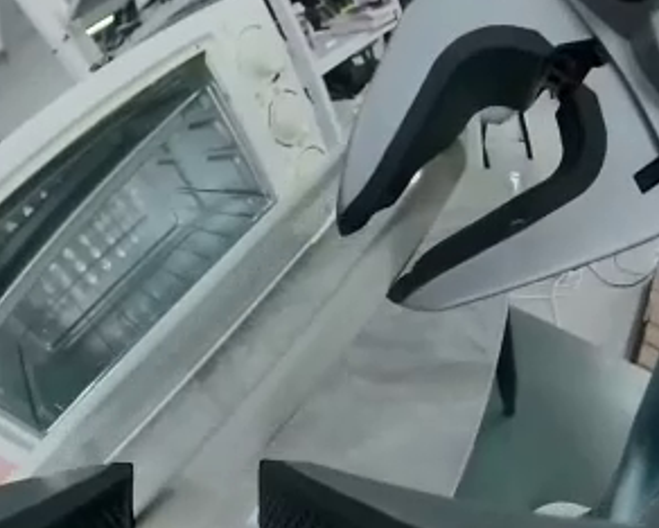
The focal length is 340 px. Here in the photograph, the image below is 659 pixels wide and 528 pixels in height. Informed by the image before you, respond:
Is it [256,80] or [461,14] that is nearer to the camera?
[461,14]

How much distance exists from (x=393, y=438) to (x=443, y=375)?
0.06 metres

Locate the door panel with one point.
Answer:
(249, 377)

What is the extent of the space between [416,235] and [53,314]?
0.47 meters

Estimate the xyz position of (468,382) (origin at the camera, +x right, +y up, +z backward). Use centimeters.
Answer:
(10.9, -8.6, -26.2)

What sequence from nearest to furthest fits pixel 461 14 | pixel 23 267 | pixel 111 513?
pixel 111 513, pixel 461 14, pixel 23 267

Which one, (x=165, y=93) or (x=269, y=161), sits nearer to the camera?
(x=165, y=93)

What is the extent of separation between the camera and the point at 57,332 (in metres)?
0.37

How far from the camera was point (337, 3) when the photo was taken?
141.5cm

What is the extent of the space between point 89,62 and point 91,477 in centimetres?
293.4

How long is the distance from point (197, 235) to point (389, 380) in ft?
1.11

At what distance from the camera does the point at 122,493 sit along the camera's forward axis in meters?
0.07

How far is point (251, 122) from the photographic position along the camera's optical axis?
293 mm

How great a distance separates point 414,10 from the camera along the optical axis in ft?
0.34

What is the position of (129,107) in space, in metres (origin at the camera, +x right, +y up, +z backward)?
(-0.138, 0.121, -0.212)

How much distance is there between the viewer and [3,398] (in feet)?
0.57

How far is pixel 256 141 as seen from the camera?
0.997ft

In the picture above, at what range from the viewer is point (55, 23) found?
5.478 feet
